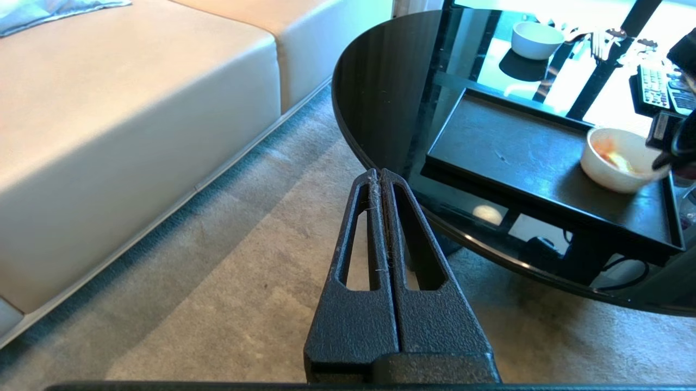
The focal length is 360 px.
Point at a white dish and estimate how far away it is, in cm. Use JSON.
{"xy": [537, 38], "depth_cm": 87.1}
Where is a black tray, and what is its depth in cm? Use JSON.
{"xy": [506, 150], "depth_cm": 59.4}
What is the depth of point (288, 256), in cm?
95.2
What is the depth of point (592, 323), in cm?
85.9
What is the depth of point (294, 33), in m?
1.01
